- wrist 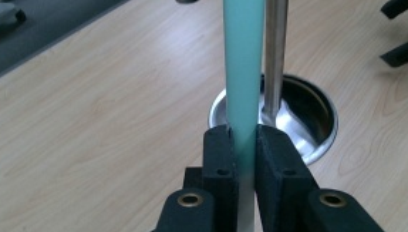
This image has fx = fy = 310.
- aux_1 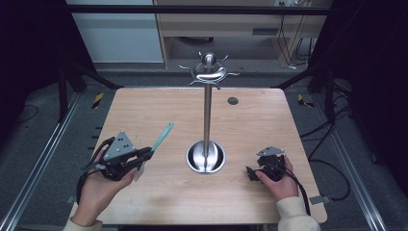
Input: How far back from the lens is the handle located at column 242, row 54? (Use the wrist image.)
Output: 8.6cm.
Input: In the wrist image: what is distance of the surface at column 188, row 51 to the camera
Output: 46.1cm.
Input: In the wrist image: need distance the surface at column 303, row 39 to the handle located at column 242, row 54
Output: 39.3cm.
